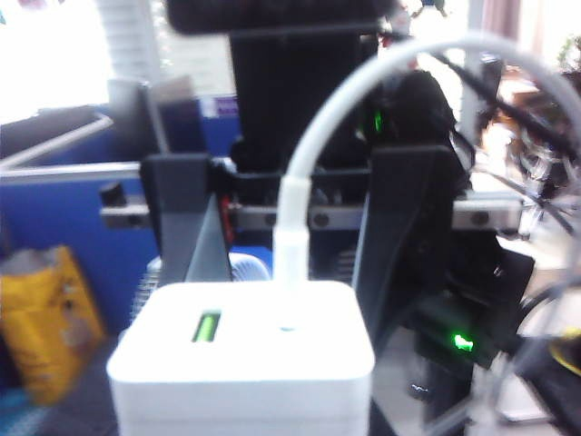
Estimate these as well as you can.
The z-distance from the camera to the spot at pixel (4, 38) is 181.3 centimeters.
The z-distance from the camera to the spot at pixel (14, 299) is 72.0 centimeters.
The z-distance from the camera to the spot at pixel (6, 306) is 72.6 centimeters.
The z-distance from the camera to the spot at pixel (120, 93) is 104.3 centimeters.
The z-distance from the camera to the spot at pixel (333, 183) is 15.7 centimeters.
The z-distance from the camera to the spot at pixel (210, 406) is 7.1 centimeters.
